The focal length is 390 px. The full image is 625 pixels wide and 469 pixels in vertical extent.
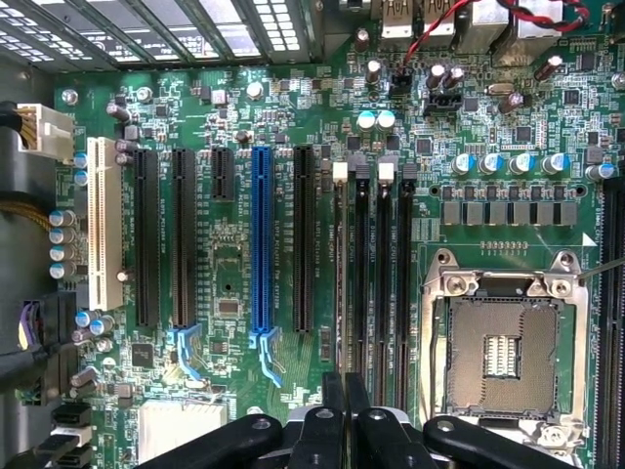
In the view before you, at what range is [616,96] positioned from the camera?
17.5cm

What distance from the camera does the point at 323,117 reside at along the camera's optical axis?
19.0 cm

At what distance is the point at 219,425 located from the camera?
194 mm

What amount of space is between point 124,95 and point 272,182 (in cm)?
9.2

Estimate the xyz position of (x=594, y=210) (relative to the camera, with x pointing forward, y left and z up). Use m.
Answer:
(0.178, -0.132, 0.013)

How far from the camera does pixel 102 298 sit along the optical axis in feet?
0.622

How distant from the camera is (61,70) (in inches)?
7.85

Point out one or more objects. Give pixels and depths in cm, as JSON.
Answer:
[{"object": "empty CPU socket", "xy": [504, 337], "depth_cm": 18.3}, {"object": "ram", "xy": [340, 279], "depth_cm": 18.7}]

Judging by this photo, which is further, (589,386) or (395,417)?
(589,386)

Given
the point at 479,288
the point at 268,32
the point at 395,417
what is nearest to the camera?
the point at 395,417

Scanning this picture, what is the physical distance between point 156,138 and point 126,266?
6.9cm

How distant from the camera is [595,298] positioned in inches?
7.05

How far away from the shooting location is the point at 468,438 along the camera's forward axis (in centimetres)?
8.9

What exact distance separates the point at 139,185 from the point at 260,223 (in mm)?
64

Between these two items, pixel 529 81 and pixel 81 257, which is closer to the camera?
pixel 529 81

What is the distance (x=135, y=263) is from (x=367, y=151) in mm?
129

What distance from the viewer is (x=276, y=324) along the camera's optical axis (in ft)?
0.645

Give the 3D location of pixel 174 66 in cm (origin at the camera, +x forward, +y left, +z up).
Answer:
(19.5, 7.0, 8.8)
